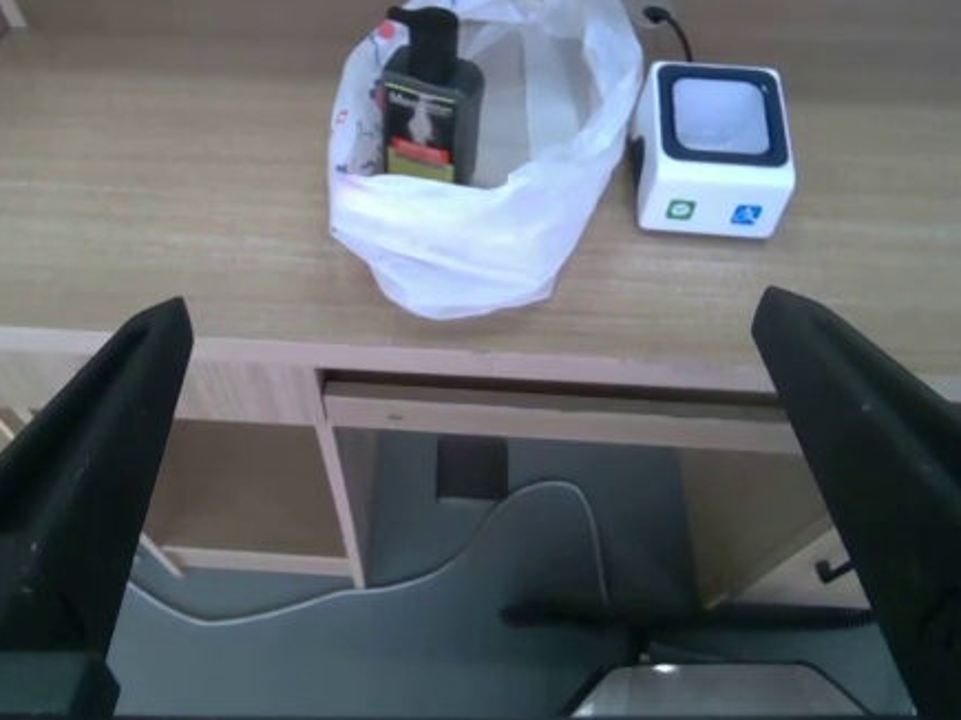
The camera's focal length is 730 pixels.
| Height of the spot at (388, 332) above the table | 0 mm |
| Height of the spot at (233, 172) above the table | 0 mm |
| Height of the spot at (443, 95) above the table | 96 mm |
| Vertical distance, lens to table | 399 mm |
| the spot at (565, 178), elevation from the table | 84 mm |
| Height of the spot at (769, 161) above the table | 59 mm |
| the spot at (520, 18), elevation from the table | 31 mm |
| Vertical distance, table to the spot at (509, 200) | 93 mm |
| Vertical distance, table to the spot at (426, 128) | 67 mm |
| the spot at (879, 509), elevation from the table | 307 mm |
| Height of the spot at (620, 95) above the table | 42 mm |
